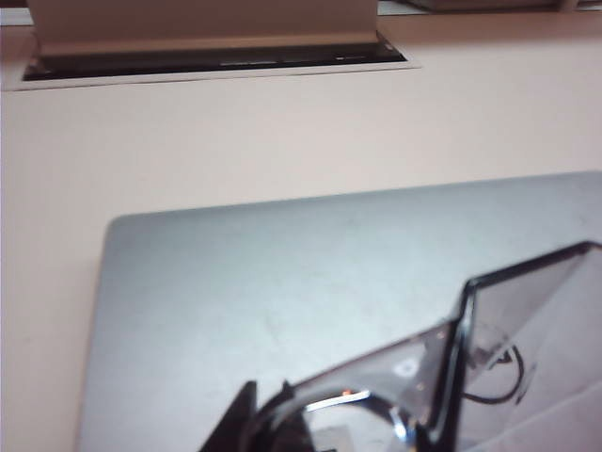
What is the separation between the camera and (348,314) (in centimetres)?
19.8

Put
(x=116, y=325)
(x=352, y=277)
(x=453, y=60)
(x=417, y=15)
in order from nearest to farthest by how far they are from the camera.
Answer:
(x=116, y=325) → (x=352, y=277) → (x=453, y=60) → (x=417, y=15)

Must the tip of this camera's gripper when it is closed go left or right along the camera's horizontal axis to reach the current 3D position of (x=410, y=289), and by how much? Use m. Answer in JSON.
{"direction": "right", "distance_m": 0.059}

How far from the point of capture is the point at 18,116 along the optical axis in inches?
13.27

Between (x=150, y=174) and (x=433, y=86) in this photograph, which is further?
(x=433, y=86)

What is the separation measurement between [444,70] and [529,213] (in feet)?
0.813

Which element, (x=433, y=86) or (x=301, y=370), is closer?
(x=301, y=370)

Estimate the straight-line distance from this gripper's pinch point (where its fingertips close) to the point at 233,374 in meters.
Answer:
0.085

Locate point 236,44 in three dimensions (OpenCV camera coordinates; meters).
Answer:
(-0.080, -0.200, 0.471)

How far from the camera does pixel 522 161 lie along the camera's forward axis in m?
0.334

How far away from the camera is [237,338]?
0.608 ft

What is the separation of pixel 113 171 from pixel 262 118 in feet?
0.416

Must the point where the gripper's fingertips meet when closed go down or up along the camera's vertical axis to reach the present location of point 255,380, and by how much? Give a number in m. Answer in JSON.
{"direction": "down", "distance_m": 0.024}

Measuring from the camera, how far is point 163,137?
0.328 meters

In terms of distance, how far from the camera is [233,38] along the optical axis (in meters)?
0.481

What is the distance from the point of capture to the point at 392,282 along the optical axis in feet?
0.701

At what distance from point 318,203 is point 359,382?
111 millimetres

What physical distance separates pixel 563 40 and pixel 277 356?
0.568m

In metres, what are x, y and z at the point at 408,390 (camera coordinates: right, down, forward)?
(0.040, 0.065, 0.172)

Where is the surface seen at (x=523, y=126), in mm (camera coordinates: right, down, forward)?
(186, -87, 373)

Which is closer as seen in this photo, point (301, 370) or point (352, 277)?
point (301, 370)

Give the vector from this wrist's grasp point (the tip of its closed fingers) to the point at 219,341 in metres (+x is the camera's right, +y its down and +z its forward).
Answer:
(-0.029, 0.011, 0.089)

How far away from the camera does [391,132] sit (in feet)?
1.162

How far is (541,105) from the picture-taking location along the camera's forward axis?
1.324 ft

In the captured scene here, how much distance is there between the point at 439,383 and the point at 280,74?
0.334 meters

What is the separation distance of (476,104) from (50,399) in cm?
39.1

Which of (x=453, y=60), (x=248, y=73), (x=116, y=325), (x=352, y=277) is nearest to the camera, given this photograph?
(x=116, y=325)
